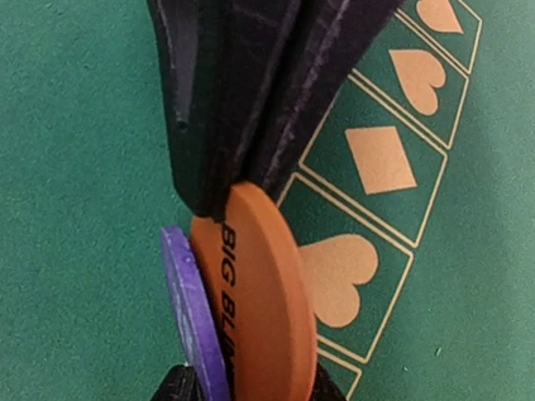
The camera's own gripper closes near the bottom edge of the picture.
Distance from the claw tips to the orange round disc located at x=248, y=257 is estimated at 0.04 meters.
